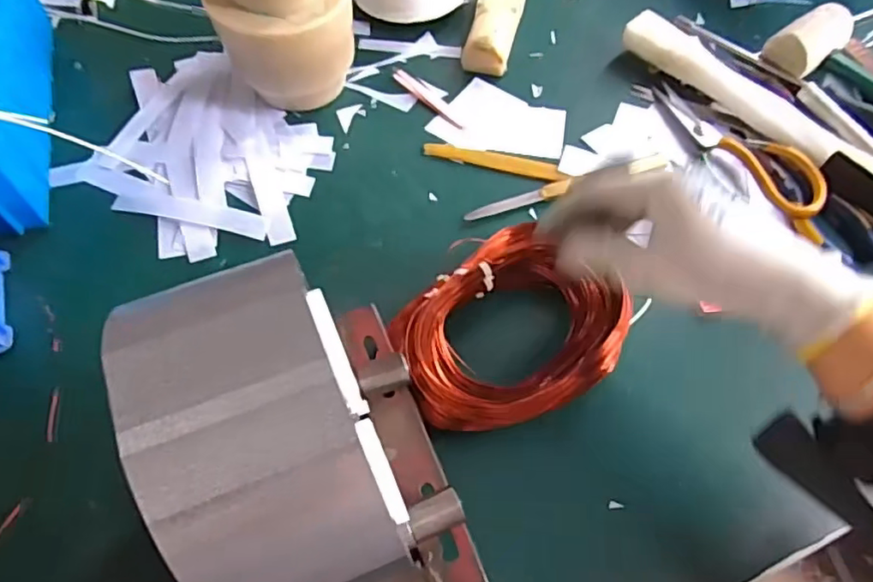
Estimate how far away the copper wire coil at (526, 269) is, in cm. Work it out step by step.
Opposite edges: (437, 430), (620, 286)
True size ≈ 16.3 cm
Apparent size = √((620 - 437)² + (430 - 286)²) = 233 px
Focal length ≈ 580 px
Distance = focal length × true size / apparent size = 580 × 16.3 / 233 = 40.6 cm
